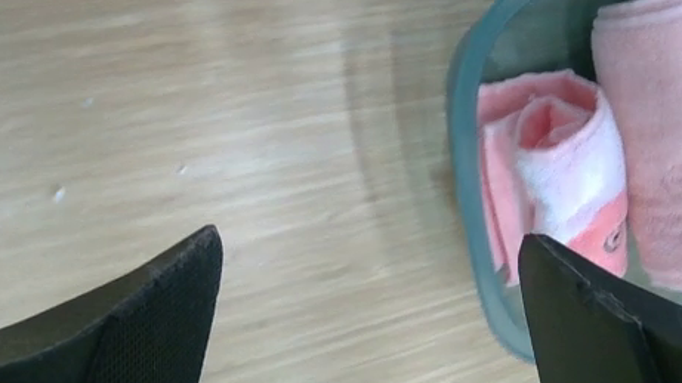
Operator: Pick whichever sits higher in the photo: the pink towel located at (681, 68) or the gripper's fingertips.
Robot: the pink towel located at (681, 68)
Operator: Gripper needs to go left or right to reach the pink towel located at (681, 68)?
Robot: right
